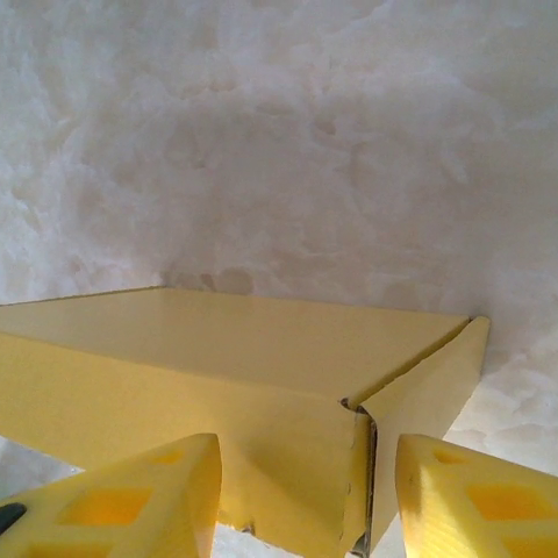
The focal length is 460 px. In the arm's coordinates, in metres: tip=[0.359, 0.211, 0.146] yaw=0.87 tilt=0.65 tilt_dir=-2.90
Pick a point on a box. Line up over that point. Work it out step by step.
Box: pixel (309, 388)
Going straight down, the gripper lands at: (309, 456)
Error right in the picture ≈ -0.004 m
Error up in the picture ≈ 0.012 m
Picture right, in the arm's axes = (cos(yaw), sin(yaw)) = (cos(0.87), sin(0.87)) = (0.645, 0.764)
Picture up, in the arm's axes = (-sin(yaw), cos(yaw)) = (-0.764, 0.645)
Move = error right × picture right + error up × picture up = -0.004 × (0.645, 0.764) + 0.012 × (-0.764, 0.645) = (-0.012, 0.005) m
Goal = tip + move = (0.359, 0.211) + (-0.012, 0.005) = (0.347, 0.216) m
Length of the move = √((-0.012)² + 0.005²) = 0.013 m
Lined up already (within 0.02 m)? 0.013 < 0.02, so yes
